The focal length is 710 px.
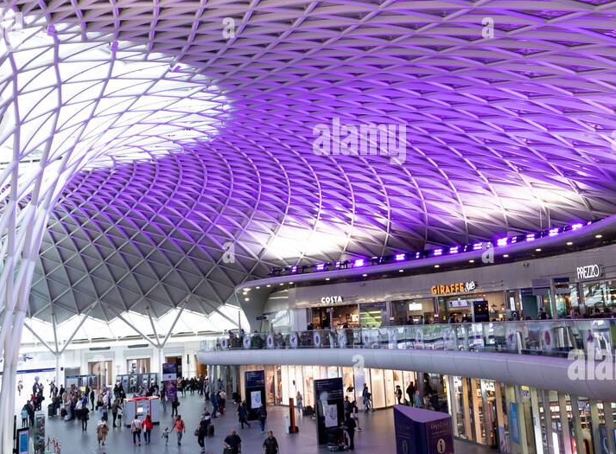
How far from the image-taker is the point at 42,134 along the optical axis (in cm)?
3993

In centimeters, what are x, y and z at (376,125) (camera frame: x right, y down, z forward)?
(431, -637, 4382)

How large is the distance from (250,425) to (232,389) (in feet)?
82.2

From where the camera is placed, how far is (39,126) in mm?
39438

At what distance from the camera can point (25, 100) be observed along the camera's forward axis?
3848 cm

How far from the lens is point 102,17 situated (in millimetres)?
27786

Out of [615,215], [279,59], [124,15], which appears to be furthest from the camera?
[615,215]

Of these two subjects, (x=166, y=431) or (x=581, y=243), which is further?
(x=581, y=243)

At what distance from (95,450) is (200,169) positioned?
30216 millimetres

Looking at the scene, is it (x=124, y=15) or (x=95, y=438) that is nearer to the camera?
(x=124, y=15)

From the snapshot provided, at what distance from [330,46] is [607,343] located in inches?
652

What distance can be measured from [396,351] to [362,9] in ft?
73.8

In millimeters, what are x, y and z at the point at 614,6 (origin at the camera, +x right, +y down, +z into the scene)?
(9894, -7101, 21713)

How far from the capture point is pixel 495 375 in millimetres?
29652

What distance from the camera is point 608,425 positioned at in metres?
24.5

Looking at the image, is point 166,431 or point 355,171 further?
point 355,171

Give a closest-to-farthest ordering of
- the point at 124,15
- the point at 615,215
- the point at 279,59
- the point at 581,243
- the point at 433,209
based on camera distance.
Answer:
the point at 124,15 → the point at 279,59 → the point at 615,215 → the point at 581,243 → the point at 433,209

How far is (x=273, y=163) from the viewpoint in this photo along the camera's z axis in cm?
5968

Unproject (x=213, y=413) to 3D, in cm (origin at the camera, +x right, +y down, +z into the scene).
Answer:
(-675, 1349, 5294)

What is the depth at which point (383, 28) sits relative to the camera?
89.3 ft

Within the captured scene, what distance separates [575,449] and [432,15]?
699 inches

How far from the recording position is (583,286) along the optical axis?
50.9 m

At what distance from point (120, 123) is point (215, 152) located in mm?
14677
